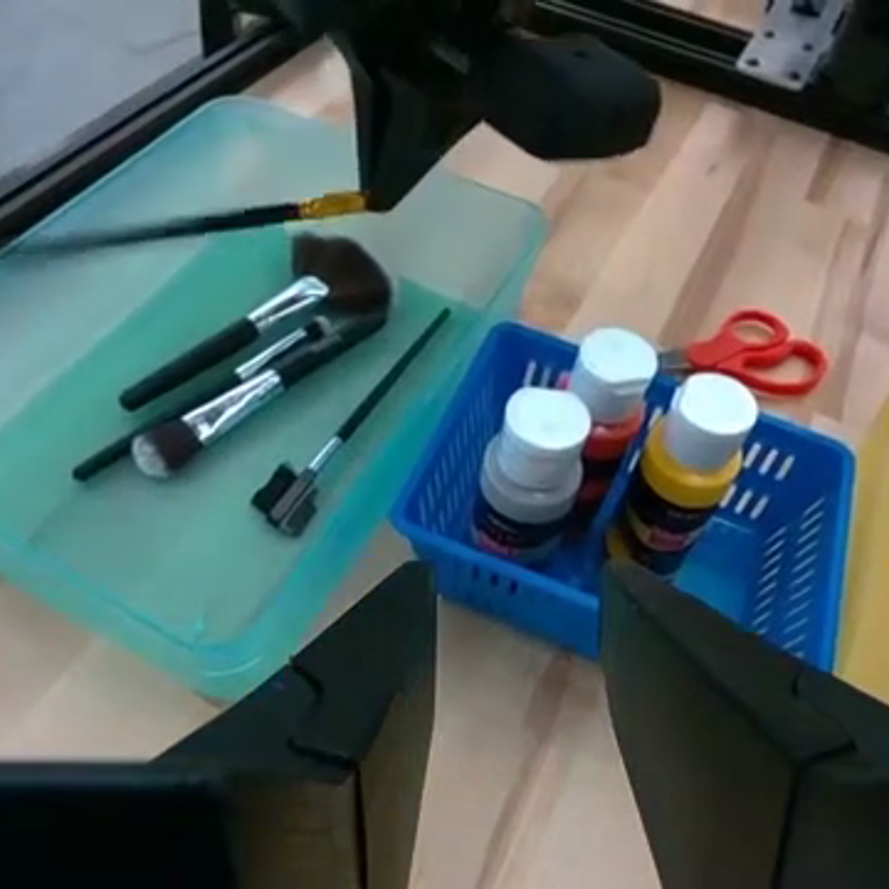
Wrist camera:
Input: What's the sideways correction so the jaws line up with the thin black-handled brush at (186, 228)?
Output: 14.9 cm left
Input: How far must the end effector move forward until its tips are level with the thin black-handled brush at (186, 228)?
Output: 33.5 cm
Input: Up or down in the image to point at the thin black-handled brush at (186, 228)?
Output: Up
